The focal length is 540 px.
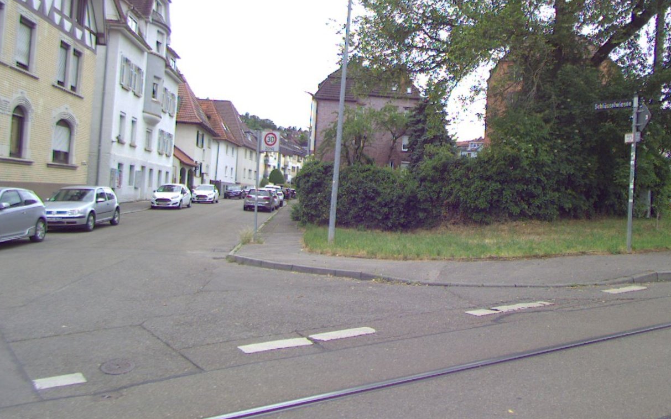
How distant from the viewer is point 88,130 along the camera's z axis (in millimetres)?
29695

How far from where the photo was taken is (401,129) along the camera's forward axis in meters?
63.5

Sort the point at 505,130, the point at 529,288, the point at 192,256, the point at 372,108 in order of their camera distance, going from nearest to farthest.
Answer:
1. the point at 529,288
2. the point at 192,256
3. the point at 505,130
4. the point at 372,108

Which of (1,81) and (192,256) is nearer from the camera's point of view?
(192,256)

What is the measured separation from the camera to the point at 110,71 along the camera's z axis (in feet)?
97.3

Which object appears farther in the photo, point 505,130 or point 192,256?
point 505,130

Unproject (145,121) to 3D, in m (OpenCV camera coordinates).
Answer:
(-12.68, -5.66, 36.43)

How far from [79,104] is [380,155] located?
137 ft

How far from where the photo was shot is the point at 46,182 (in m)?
22.9

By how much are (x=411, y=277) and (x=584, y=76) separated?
1126 centimetres

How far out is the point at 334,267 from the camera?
31.3 ft

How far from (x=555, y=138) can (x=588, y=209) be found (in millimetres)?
3342

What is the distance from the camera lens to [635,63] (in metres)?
17.5

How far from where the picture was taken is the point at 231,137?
73.0 metres

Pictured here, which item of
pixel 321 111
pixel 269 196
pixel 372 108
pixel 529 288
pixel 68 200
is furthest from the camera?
pixel 321 111

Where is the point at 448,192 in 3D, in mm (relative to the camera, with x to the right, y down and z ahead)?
(3637, -524, 17314)

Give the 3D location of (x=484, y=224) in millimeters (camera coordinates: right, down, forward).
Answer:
(4513, 435, 16445)

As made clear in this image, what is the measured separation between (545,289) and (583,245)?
3915 mm

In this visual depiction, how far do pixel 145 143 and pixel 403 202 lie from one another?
2476cm

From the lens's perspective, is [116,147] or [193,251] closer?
[193,251]

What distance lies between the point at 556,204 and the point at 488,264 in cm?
941

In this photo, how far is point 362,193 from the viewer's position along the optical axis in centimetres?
1900

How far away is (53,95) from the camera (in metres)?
23.0
